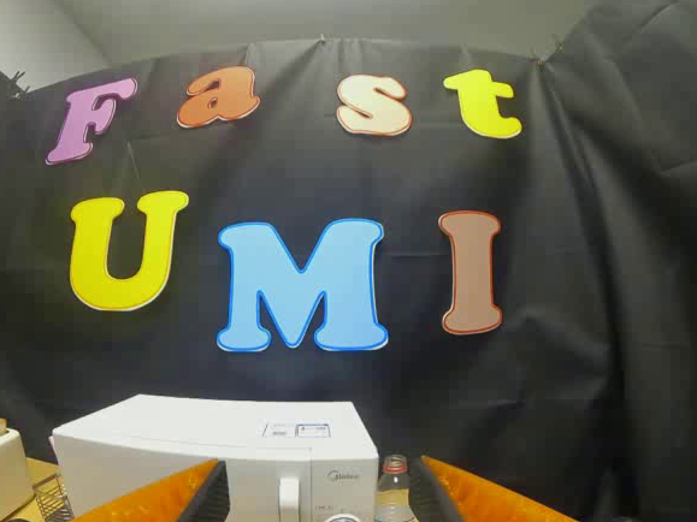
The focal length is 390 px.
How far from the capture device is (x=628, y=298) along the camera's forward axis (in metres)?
0.68

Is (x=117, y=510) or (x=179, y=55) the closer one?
(x=117, y=510)

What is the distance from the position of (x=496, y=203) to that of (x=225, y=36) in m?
1.73

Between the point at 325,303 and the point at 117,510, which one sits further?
the point at 325,303

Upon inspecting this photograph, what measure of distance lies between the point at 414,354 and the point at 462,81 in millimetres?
820

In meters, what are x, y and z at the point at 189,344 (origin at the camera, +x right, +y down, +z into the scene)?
(-0.330, 0.193, 0.754)

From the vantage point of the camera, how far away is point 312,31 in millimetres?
1630

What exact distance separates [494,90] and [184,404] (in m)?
1.10

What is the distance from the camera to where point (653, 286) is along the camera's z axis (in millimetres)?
640

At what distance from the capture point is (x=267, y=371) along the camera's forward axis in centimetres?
75.1

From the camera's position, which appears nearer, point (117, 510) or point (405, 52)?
point (117, 510)

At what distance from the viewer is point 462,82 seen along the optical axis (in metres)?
0.94

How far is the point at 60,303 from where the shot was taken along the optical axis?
74.4 centimetres

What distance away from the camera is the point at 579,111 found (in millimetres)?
839

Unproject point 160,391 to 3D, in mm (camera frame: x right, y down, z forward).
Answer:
(-397, 308, 721)

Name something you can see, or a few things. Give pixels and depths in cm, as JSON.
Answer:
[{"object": "small bottle", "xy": [393, 520], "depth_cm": 36.2}, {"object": "white microwave", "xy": [241, 485], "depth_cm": 33.6}]

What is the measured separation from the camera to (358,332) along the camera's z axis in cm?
77.6

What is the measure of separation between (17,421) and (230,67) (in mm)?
1221
